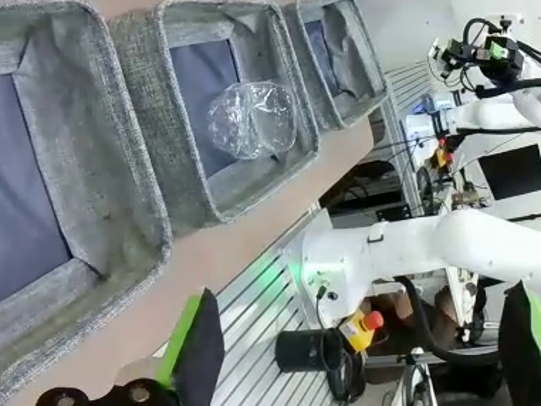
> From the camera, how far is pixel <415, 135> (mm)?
approx. 2057 mm
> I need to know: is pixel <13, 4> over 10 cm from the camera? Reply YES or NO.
YES
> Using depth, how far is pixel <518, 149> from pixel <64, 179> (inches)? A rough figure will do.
approx. 108 in
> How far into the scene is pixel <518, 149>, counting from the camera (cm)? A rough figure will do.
approx. 266 cm
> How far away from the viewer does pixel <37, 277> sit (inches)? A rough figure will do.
approx. 15 in
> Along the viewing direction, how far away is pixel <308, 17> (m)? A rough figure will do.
approx. 0.91 m
